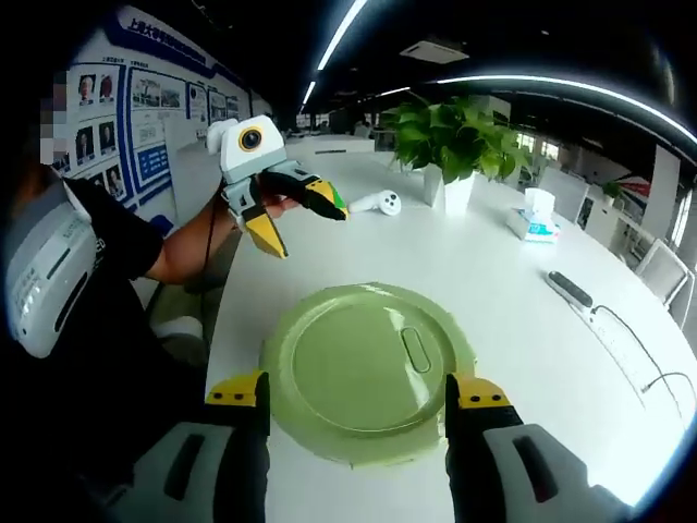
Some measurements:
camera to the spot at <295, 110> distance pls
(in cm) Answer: It's about 477 centimeters away.
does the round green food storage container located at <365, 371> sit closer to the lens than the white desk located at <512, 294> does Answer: yes
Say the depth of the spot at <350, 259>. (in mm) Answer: About 404 millimeters.
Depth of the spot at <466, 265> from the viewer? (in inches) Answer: About 15 inches from the camera.
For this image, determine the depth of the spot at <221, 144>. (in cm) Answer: The depth is 19 centimeters.
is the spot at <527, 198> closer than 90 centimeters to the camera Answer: yes
